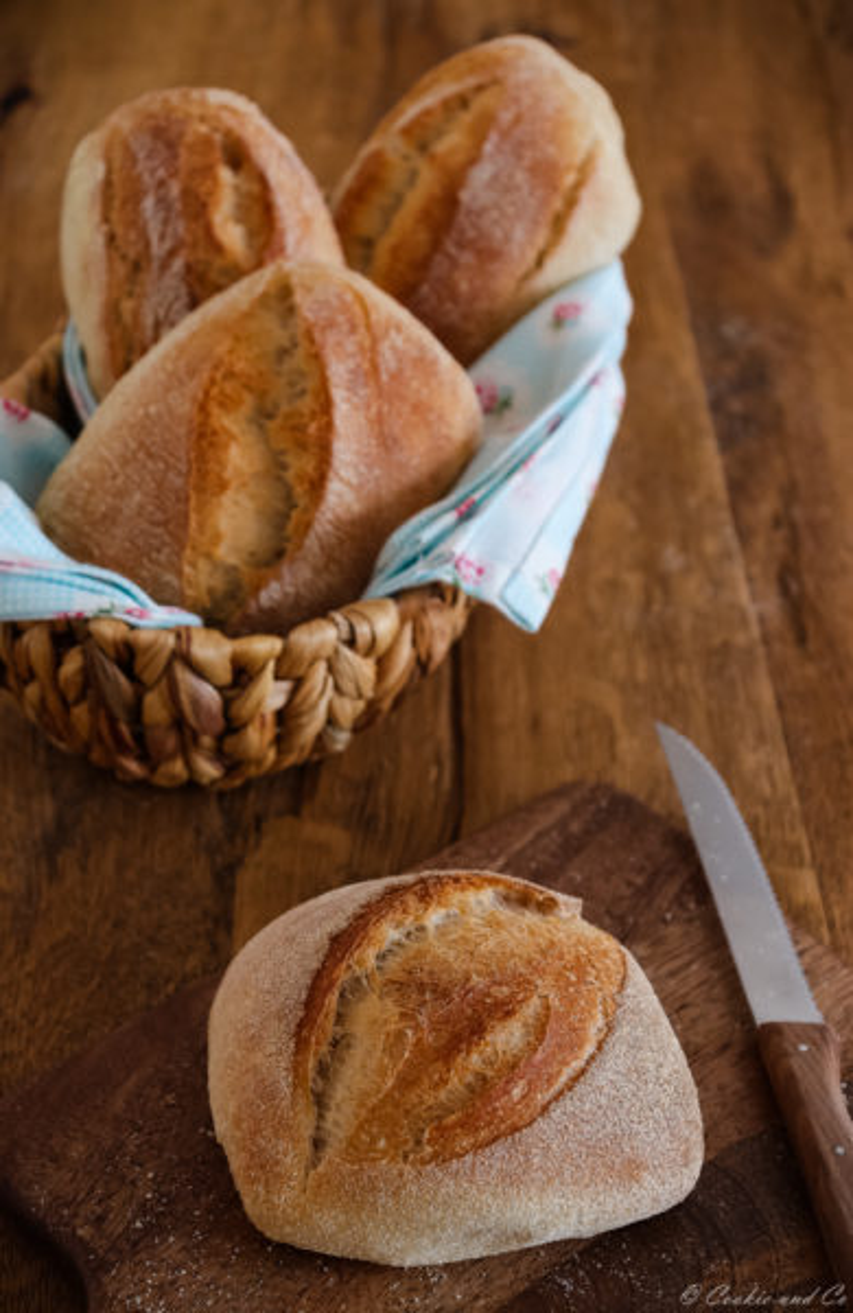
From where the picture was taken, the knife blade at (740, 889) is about 61.2 cm away.
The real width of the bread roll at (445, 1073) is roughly 12.0 cm.
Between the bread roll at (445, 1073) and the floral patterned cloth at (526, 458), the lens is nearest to the bread roll.
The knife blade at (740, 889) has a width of 1.6 cm.
